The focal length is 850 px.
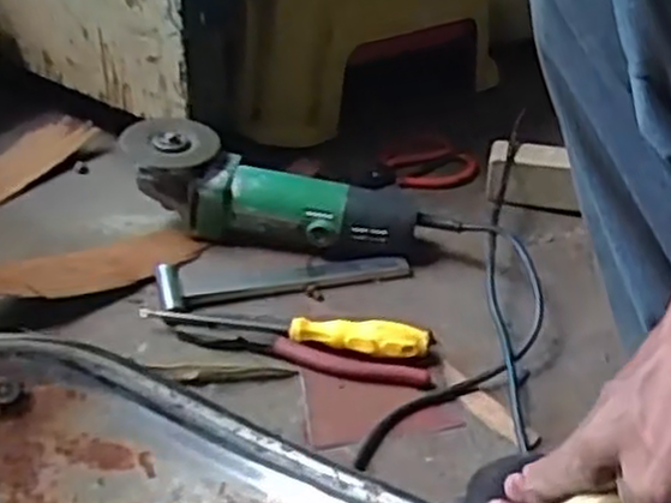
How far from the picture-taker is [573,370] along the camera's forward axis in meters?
0.707

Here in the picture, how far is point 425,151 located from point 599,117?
1.695 feet

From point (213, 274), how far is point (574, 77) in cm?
41.5

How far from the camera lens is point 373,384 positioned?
678 millimetres

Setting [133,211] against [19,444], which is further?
[133,211]

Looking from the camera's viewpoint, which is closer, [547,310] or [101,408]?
[101,408]

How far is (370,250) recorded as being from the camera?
2.569 feet

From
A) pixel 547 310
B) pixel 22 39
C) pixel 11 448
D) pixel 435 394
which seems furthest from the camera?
pixel 22 39

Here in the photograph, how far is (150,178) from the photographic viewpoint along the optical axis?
2.551 ft

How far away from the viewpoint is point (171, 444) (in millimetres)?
602

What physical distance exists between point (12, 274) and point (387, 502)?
34.5 centimetres

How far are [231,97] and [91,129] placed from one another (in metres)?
0.149

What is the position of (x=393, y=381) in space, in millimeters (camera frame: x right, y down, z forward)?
(47, 98, 679)

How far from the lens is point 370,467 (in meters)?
0.623

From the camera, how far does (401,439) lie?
2.101ft

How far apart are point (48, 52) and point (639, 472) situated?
2.432ft

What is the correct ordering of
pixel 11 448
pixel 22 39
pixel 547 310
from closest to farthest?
1. pixel 11 448
2. pixel 547 310
3. pixel 22 39

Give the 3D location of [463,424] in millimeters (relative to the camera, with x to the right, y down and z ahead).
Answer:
(98, 127, 652)

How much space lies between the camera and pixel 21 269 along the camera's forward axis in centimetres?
72.0

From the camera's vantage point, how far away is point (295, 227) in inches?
30.74

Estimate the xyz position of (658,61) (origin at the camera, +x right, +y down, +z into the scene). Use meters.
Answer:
(0.152, -0.089, 0.378)

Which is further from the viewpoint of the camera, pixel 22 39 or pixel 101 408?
pixel 22 39
